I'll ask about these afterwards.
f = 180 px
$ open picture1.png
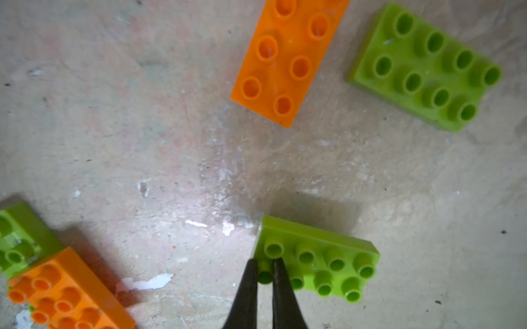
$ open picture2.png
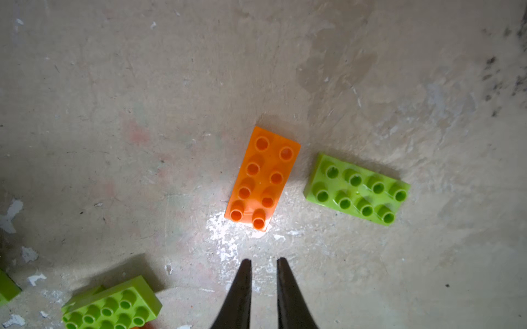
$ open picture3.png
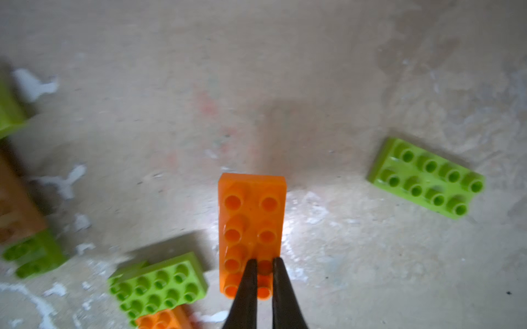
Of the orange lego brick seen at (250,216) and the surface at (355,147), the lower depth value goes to the orange lego brick seen at (250,216).
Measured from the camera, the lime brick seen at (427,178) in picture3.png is 121 millimeters away.
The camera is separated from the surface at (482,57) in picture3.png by 112 millimeters.
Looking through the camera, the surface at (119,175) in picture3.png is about 140 millimeters away.
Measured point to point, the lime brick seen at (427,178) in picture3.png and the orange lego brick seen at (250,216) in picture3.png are 119 millimeters apart.
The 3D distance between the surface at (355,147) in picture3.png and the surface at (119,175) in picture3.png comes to 174 millimeters.
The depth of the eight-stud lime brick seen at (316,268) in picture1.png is 97 millimeters.
